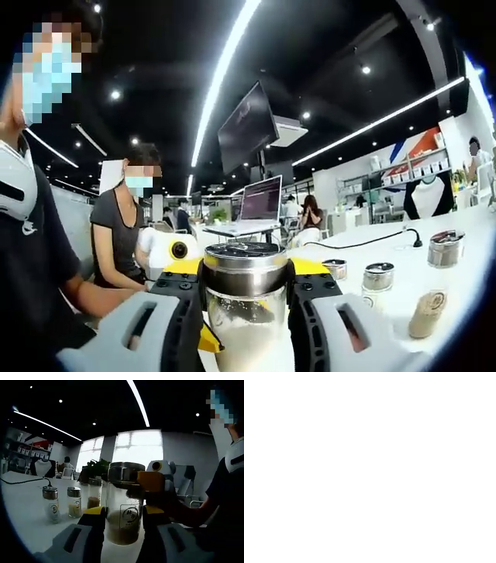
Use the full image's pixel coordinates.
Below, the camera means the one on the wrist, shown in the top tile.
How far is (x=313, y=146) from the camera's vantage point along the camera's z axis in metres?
4.593

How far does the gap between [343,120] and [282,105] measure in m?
1.671

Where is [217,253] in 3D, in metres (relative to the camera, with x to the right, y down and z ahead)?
(-0.016, 0.039, 0.089)

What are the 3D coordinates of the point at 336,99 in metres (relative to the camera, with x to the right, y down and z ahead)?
(1.828, -1.737, 2.610)

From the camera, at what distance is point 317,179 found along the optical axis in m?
5.708

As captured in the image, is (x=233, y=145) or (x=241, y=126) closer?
(x=241, y=126)

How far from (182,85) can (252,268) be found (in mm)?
2998

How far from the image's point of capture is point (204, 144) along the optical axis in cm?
432.2

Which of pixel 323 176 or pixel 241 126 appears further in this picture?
pixel 323 176

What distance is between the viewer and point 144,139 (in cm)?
365.3

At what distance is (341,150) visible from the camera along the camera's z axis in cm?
471.9

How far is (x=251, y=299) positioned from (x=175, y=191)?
7.034 m

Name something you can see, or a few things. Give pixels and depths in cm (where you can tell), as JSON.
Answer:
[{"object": "steel lid", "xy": [244, 270], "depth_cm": 8.0}, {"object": "seated person", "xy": [124, 233]}, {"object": "laptop", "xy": [261, 202], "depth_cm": 88.1}]

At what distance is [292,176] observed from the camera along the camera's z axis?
1991 mm

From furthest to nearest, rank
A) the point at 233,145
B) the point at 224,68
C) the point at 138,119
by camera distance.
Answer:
the point at 138,119, the point at 224,68, the point at 233,145

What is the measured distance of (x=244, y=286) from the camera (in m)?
0.078

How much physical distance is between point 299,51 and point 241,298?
2.703 m

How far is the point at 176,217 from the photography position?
10.947 feet
